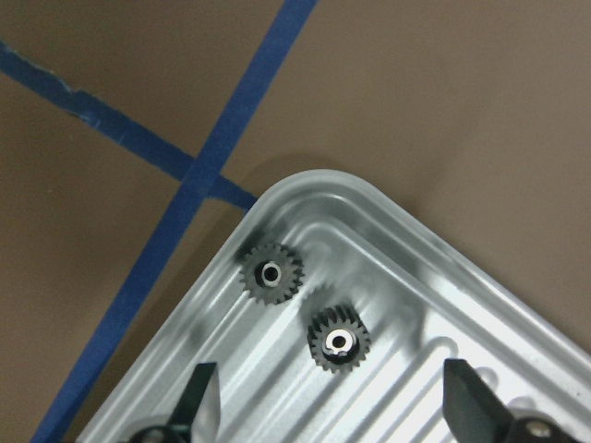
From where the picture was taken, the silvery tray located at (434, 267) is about 159 mm away.
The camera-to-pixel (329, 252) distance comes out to 159 mm.
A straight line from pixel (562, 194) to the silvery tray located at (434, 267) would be 56 mm long.
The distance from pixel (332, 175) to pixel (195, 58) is 65 mm.
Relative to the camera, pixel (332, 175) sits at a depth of 149 mm.
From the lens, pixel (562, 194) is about 161 mm away.
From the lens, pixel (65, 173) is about 156 mm away.
